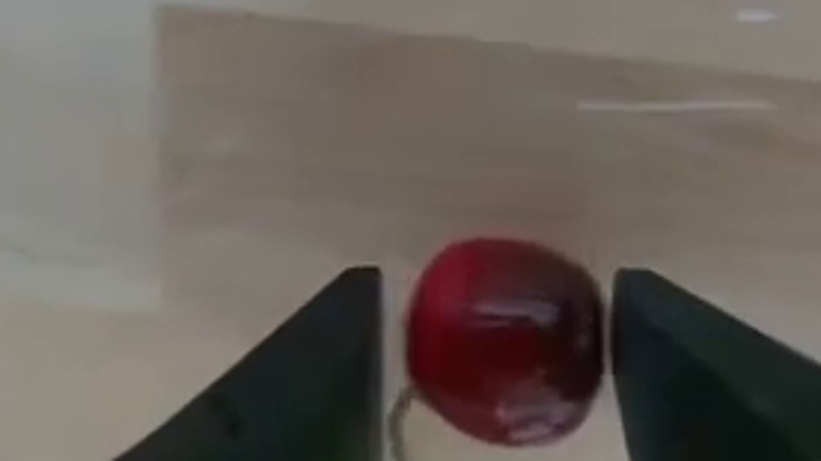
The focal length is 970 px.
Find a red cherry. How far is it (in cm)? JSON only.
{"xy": [504, 337], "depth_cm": 10.1}
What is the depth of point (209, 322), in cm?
12.5
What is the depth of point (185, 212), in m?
0.120
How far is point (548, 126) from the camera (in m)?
0.108
